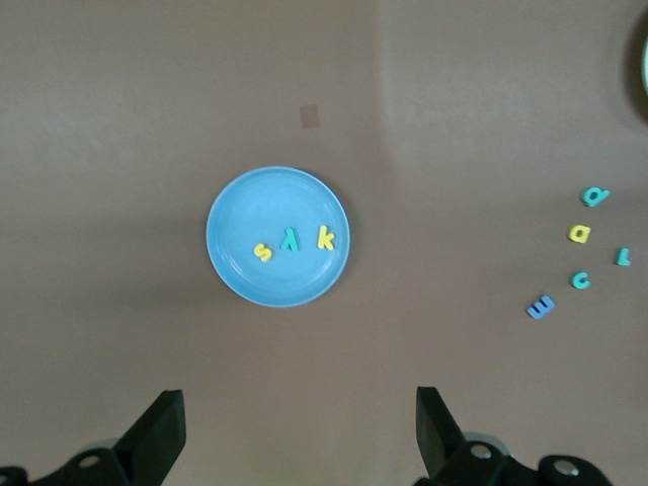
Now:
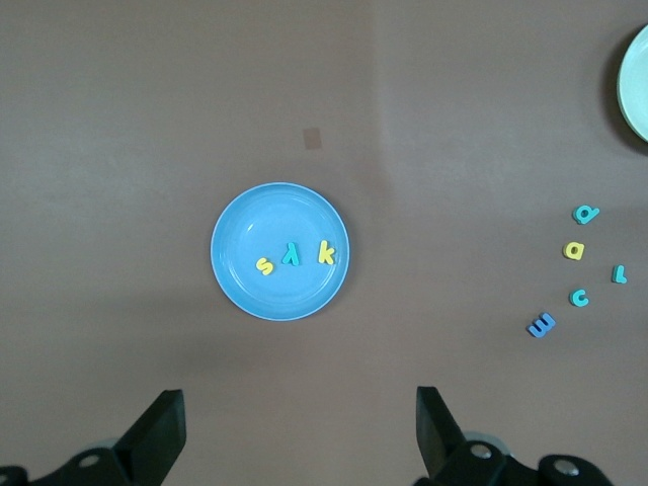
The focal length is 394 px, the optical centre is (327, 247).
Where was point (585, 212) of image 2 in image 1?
[594, 194]
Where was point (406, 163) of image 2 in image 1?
[410, 143]
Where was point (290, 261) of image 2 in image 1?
[288, 247]
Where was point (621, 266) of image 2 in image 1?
[625, 249]
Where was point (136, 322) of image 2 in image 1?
[133, 308]
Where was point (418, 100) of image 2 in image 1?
[425, 73]
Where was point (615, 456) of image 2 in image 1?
[600, 425]
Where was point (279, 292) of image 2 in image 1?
[278, 277]
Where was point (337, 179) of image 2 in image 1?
[337, 161]
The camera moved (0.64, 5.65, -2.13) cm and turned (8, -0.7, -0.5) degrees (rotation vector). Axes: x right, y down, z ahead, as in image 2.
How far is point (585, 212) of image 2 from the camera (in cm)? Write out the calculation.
Same point in image 1: (594, 194)
Lens distortion: small
Corrected for the turn = (594, 194) rotated by (-8, 0.7, 0.5) degrees = (599, 251)
Disparity in y = 251 - 212 = 39 px
Pixels from centre = 251 - 247 = 4 px
Depth = (focal length * move down - pixels from centre * move ahead) / disparity = (394 * 5.65 - 4 * (-2.13)) / 39 = (2226.1 - (-8.52)) / 39 = 2234.62 / 39 = 57.3 cm
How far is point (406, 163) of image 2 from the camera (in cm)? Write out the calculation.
Same point in image 1: (410, 143)
Lens distortion: small
Corrected for the turn = (410, 143) rotated by (-8, 0.7, 0.5) degrees = (413, 201)
Disparity in y = 201 - 163 = 38 px
Pixels from centre = 201 - 247 = -46 px
Depth = (focal length * move down - pixels from centre * move ahead) / disparity = (394 * 5.65 - (-46) * (-2.13)) / 38 = (2226.1 - 97.98) / 38 = 2128.12 / 38 = 56.0 cm
